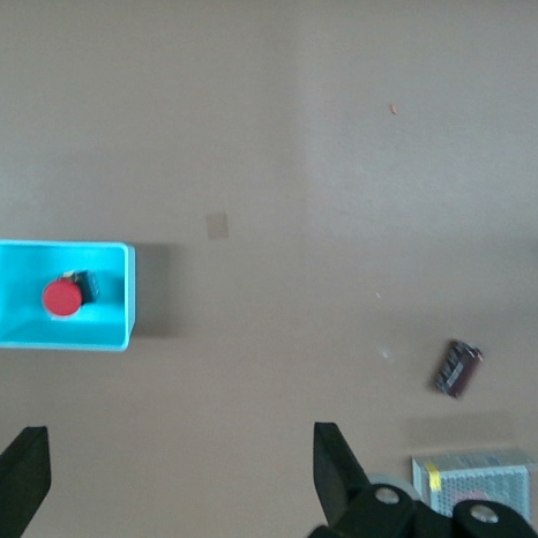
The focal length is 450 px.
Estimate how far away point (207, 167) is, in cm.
49.7
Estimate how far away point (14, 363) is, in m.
0.530
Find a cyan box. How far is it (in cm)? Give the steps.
Position in the image: (1, 286)
Edges: (58, 349), (61, 241)
Size in the image = sqrt((61 - 58)^2 + (349 - 241)^2) = 108 px
Real size ≈ 12.2 cm
Distance = focal length * real size / size in the image = 450 * 12.2 / 108 = 50.8 cm
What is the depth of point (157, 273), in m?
0.513
